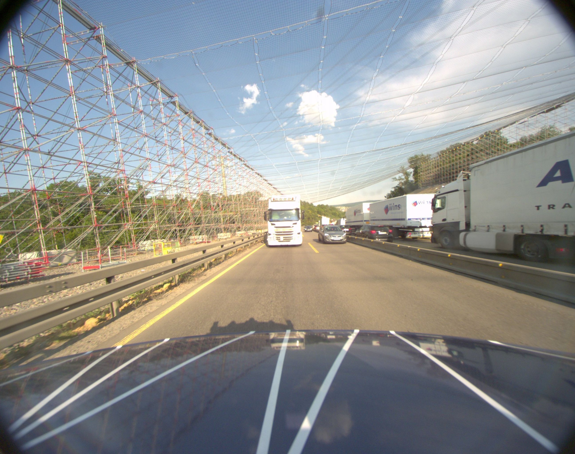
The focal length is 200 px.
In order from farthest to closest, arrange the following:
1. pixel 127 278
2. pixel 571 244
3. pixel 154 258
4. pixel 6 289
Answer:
pixel 154 258 → pixel 6 289 → pixel 571 244 → pixel 127 278

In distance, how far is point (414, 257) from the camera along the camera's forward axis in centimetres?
807

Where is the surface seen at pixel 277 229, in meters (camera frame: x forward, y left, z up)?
(13.96, 0.75, -0.02)

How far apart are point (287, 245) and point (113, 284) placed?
420 inches

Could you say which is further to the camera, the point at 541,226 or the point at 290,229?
the point at 290,229

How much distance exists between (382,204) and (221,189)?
24291 mm

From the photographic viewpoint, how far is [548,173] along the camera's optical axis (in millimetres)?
6487

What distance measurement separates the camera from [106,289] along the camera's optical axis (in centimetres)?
351

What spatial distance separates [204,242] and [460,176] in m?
23.4

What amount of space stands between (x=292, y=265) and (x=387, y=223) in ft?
44.7

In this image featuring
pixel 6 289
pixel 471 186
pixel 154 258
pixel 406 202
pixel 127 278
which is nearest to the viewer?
pixel 127 278

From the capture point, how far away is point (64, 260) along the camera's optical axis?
12.1m

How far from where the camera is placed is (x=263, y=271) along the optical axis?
760cm

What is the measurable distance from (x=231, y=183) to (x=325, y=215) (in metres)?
44.9

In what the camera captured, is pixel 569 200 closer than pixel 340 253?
Yes

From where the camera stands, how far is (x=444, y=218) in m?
11.0

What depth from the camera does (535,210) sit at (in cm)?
678

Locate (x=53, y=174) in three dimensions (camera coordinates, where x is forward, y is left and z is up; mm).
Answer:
(16007, 18660, 4365)

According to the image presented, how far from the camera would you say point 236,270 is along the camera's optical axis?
7.91 metres

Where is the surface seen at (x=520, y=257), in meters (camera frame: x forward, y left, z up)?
(7.33, -8.41, -1.02)

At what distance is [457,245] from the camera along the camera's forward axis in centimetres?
1010

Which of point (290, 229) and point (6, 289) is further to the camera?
point (290, 229)

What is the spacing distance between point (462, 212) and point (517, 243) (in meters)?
2.70
